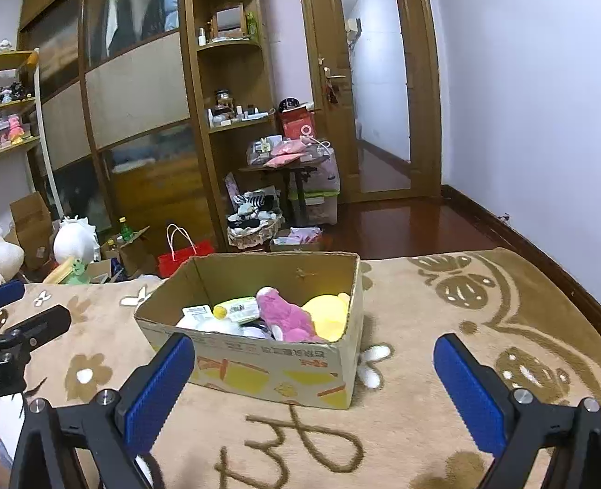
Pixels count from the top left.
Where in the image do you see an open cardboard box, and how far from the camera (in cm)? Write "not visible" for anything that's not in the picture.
x=269, y=370, 25.2 cm
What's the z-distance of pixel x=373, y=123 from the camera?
Its depth is about 184.9 cm.
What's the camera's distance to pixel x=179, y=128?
133.6 cm, roughly.
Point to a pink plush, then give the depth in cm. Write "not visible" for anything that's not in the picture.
x=290, y=317, 28.1 cm
